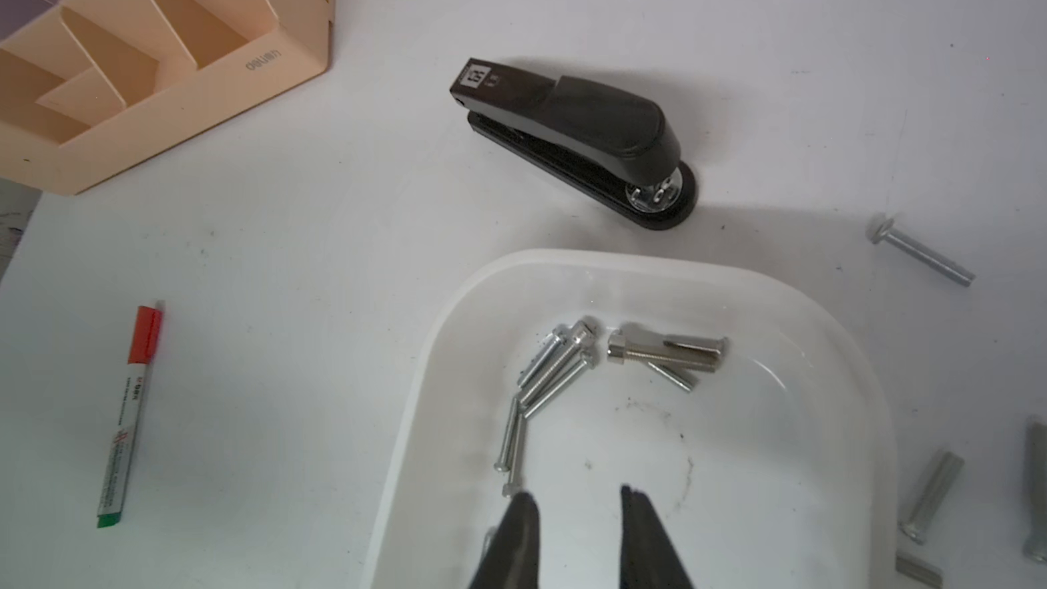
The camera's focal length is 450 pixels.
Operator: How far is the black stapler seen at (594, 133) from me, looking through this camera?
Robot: 19.0 centimeters
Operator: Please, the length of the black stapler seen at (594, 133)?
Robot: 14.4 centimeters
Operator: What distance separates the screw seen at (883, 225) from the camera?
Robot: 19.5 centimeters
